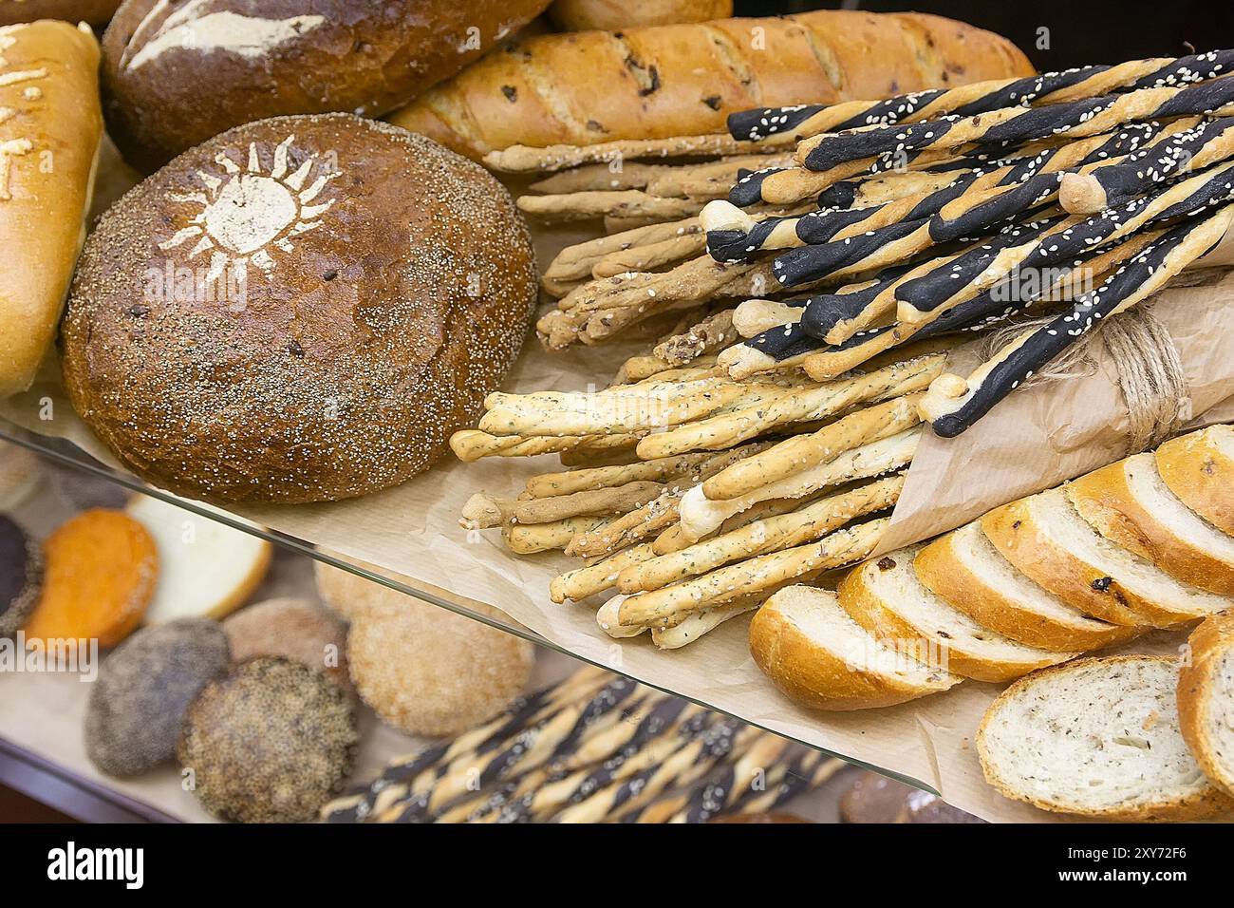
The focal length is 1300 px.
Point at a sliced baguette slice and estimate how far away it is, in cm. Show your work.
Pixel: (933, 623)
Edge pixels: (844, 578), (1072, 657)
Apparent size = √((1072 - 844)² + (657 - 578)²) = 241 px
Actual size ≈ 10.1 cm
Distance from the camera = focal length × actual size / apparent size = 1300 × 10.1 / 241 = 54.5 cm
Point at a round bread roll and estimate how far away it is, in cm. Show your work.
Pixel: (299, 311)
Edge pixels: (65, 385), (529, 239)
Apparent size = √((529 - 65)² + (385 - 239)²) = 486 px
Actual size ≈ 23.1 cm
Distance from the camera = focal length × actual size / apparent size = 1300 × 23.1 / 486 = 61.8 cm
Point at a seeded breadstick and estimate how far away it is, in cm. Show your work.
Pixel: (793, 409)
Edge pixels: (640, 451), (943, 362)
Apparent size = √((943 - 640)² + (451 - 362)²) = 316 px
Actual size ≈ 13.8 cm
Distance from the camera = focal length × actual size / apparent size = 1300 × 13.8 / 316 = 56.8 cm
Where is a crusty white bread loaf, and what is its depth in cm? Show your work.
Pixel: (696, 74)
Edge pixels: (395, 114), (1012, 45)
Apparent size = √((1012 - 395)² + (114 - 45)²) = 621 px
Actual size ≈ 33.0 cm
Distance from the camera = focal length × actual size / apparent size = 1300 × 33.0 / 621 = 69.1 cm
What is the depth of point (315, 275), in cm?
60.7
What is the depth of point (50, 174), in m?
0.631
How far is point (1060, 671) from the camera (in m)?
0.546
